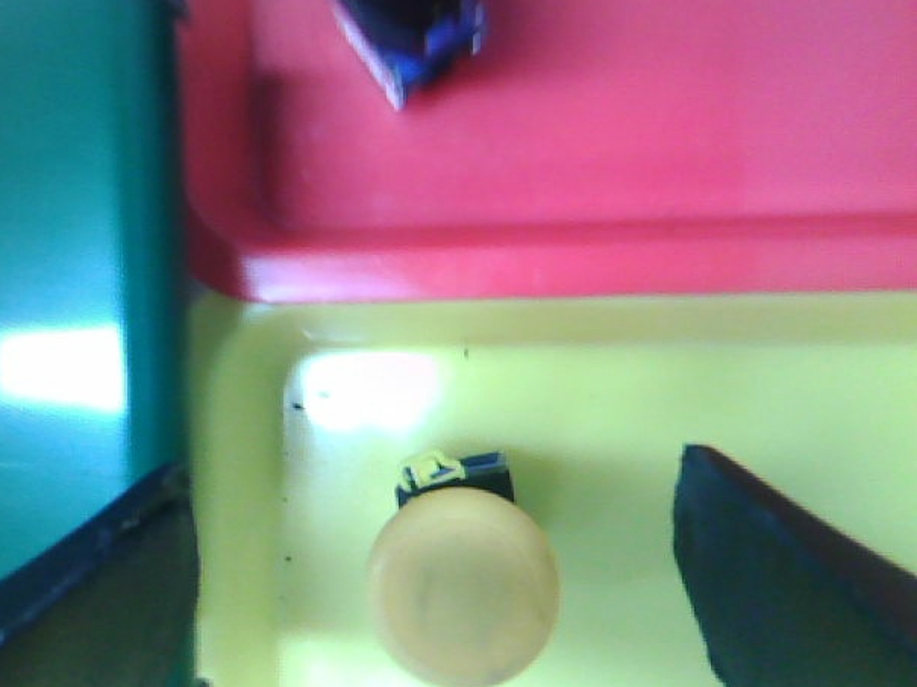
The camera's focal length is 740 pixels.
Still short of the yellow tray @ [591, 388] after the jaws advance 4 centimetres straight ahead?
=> yes
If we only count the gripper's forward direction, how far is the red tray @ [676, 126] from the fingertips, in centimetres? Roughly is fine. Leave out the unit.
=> 12
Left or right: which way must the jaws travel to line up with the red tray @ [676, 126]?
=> right
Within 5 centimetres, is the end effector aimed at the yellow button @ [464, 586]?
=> yes
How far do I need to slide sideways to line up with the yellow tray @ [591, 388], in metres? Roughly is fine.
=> 0.04 right
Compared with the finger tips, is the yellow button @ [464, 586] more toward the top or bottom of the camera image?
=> bottom
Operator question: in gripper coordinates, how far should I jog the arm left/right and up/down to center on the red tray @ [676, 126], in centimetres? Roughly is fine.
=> 7 right; 4 up
